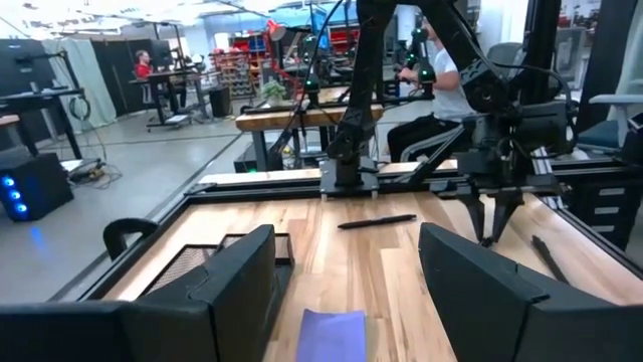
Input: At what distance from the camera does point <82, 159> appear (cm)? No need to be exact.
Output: Approx. 395 cm
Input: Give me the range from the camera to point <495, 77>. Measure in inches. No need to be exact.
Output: Approx. 18 in
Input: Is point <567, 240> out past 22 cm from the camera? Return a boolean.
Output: True
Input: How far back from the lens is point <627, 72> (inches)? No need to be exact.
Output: Approx. 92 in
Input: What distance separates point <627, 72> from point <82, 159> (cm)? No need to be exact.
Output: Approx. 542 cm
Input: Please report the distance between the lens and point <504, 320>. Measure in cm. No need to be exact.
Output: Approx. 6 cm
